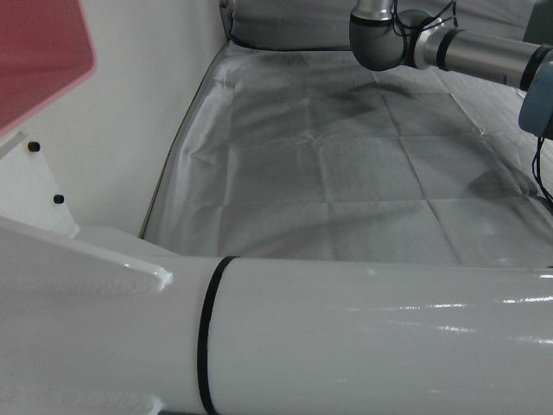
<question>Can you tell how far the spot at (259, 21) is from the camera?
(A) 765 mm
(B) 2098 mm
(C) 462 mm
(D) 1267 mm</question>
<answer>D</answer>
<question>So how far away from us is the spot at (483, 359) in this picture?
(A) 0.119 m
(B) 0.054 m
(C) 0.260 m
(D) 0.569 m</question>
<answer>C</answer>
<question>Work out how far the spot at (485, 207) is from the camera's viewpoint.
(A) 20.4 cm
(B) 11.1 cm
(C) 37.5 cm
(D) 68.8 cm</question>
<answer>D</answer>
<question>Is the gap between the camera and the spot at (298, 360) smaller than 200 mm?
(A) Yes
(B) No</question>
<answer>B</answer>
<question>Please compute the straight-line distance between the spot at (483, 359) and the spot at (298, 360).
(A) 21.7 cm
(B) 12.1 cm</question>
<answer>B</answer>
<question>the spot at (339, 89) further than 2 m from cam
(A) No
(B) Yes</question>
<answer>A</answer>
